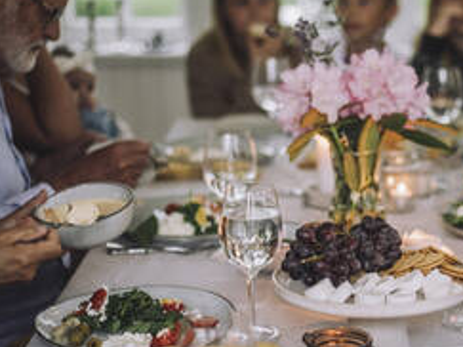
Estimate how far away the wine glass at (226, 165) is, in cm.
198.6
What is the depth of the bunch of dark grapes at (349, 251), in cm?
142.1
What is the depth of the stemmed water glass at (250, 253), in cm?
134.6
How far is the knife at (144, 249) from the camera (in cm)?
181.1
